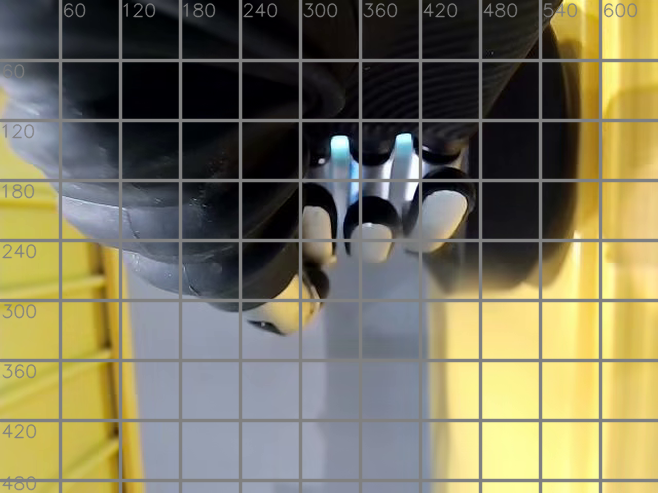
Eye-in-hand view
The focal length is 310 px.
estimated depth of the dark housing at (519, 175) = 0.162m
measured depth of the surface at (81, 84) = 0.039m
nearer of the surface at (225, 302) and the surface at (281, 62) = The surface at (281, 62)
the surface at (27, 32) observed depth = 0.035m
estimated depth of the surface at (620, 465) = 0.143m
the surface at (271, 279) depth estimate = 0.084m
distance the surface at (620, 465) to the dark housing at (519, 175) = 0.149m
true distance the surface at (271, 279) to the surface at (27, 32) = 0.063m
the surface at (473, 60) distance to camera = 0.064m
